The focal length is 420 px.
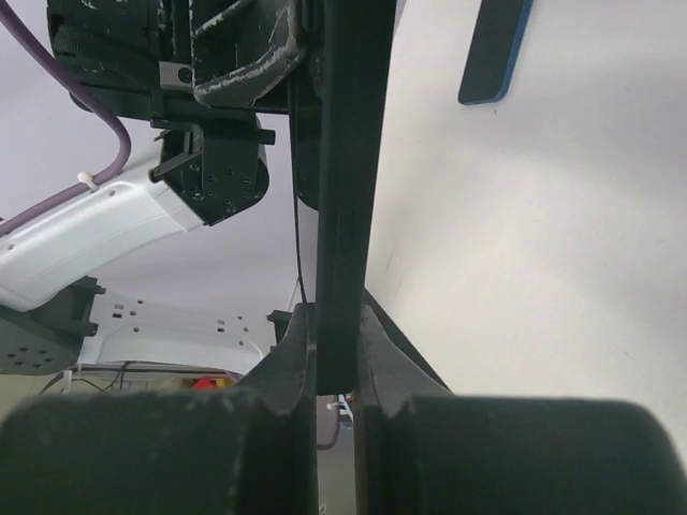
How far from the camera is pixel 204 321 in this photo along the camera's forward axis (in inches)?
18.31

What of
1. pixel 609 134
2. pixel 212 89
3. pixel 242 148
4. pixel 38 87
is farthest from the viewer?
pixel 38 87

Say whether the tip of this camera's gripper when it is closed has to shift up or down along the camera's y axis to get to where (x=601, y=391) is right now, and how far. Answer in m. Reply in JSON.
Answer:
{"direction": "down", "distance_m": 0.073}

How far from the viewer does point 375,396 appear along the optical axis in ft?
0.233

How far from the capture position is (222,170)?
272 millimetres

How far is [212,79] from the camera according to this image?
6.46 inches

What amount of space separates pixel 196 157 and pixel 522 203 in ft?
0.923

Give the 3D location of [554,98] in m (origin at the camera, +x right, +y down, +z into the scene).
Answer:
(0.184, -0.145, 0.365)

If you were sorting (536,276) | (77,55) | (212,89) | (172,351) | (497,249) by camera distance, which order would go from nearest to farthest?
(212,89) → (77,55) → (536,276) → (497,249) → (172,351)

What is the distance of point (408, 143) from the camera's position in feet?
1.868

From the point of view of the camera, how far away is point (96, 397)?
3.4 cm

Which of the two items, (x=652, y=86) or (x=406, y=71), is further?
(x=406, y=71)

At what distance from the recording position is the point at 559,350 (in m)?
0.327

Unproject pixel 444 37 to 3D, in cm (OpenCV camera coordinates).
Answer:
(12.7, -28.6, 52.6)

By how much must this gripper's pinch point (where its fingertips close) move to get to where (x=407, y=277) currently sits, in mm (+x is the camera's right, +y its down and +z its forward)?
(80, 1, 378)

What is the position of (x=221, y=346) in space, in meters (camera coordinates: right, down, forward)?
(-0.135, 0.091, 0.458)

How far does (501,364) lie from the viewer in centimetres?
37.6

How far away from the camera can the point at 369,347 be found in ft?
0.330

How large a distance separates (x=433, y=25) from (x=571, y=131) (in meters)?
0.304

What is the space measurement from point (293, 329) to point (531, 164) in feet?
1.106

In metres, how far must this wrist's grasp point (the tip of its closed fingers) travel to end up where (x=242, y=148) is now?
0.161

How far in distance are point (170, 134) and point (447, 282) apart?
30.9cm

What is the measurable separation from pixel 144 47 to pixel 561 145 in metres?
0.319

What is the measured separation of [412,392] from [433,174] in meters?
0.464

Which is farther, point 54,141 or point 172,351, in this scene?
point 54,141

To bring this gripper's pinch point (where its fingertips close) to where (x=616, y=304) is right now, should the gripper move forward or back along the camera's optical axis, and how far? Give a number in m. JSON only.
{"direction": "forward", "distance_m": 0.144}

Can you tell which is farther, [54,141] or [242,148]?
[54,141]
